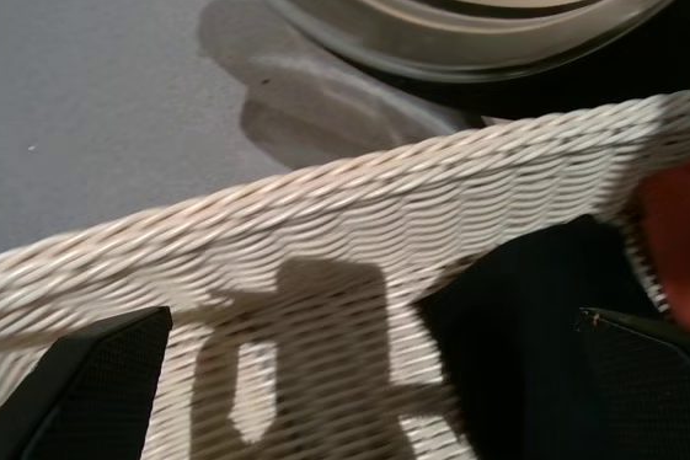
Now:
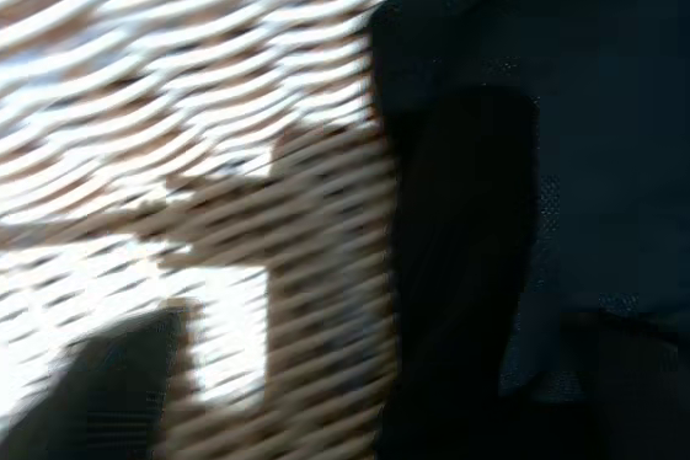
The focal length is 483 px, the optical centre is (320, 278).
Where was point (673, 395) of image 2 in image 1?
on the gripper
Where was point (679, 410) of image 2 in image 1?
on the gripper
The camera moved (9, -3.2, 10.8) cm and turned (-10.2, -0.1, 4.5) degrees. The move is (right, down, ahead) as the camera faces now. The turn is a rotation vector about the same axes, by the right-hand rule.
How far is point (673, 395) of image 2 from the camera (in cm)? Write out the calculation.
Same point in image 1: it moves with the camera, so can't triangulate
Estimated depth ~ 7.6 cm
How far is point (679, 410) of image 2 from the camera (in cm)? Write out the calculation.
Same point in image 1: it moves with the camera, so can't triangulate
Estimated depth ~ 7.5 cm
